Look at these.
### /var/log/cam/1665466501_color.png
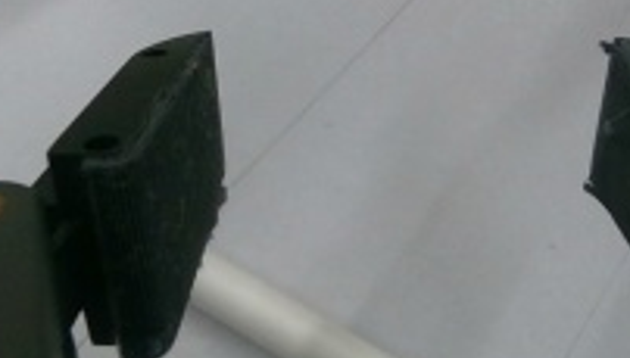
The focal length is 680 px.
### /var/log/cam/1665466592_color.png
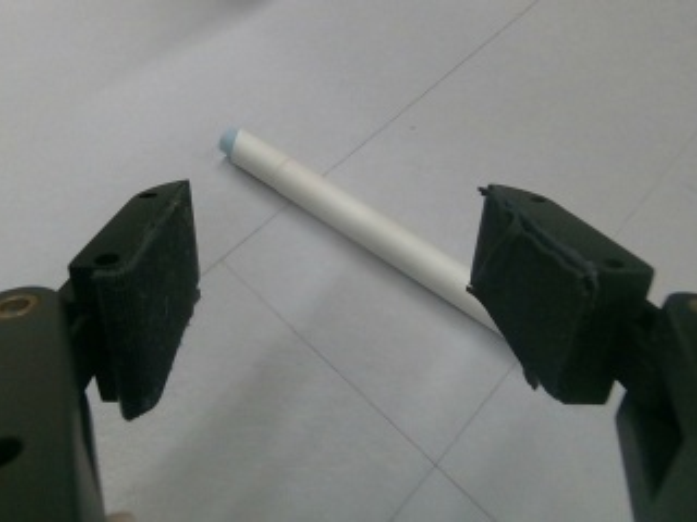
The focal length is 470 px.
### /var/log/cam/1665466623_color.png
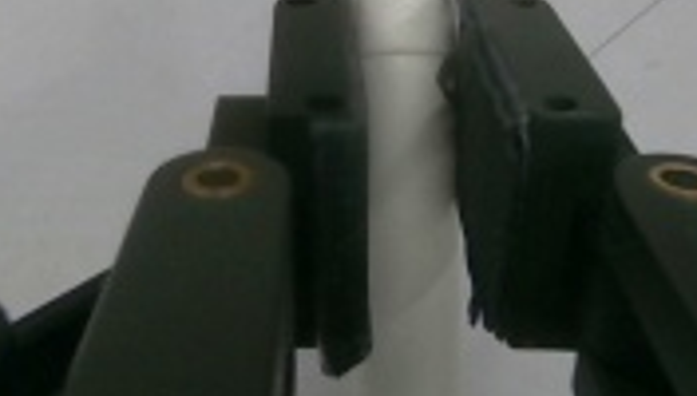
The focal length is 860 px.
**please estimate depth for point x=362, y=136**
About 85 millimetres

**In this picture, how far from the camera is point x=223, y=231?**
About 71 millimetres

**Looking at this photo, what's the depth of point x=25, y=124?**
About 139 millimetres

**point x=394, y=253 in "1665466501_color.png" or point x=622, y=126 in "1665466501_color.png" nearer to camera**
Point x=622, y=126 in "1665466501_color.png"

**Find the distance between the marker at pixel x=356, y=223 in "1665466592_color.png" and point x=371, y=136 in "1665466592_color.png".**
About 48 millimetres

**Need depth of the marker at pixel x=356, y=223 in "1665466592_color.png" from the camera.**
About 160 millimetres

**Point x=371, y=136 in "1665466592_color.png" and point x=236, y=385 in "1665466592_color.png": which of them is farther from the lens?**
Point x=371, y=136 in "1665466592_color.png"

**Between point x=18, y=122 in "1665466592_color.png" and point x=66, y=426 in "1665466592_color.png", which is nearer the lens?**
Point x=66, y=426 in "1665466592_color.png"

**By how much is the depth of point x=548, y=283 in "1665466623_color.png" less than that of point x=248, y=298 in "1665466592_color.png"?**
66 millimetres

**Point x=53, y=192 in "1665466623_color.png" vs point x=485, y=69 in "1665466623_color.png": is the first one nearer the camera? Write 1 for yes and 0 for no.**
0

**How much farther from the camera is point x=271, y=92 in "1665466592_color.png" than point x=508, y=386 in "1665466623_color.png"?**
63 millimetres

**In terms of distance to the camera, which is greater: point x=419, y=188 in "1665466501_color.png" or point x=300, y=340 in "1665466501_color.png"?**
Point x=419, y=188 in "1665466501_color.png"

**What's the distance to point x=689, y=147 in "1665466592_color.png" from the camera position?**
About 200 millimetres

